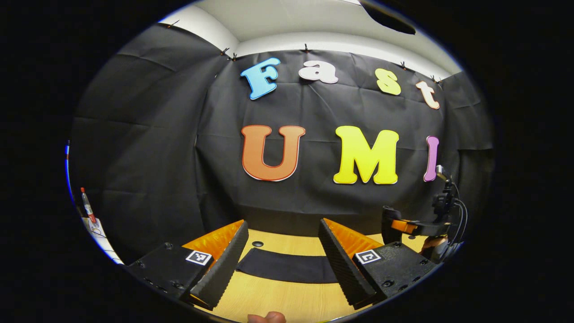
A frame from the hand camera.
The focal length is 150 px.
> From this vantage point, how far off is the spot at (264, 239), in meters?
About 0.60 m
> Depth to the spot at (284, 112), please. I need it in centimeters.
About 63 cm
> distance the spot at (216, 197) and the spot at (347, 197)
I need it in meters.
About 0.66 m
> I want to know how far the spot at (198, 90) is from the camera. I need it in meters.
About 0.66 m
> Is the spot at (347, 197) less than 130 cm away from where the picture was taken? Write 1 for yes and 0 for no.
1
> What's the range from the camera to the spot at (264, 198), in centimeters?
About 63 cm
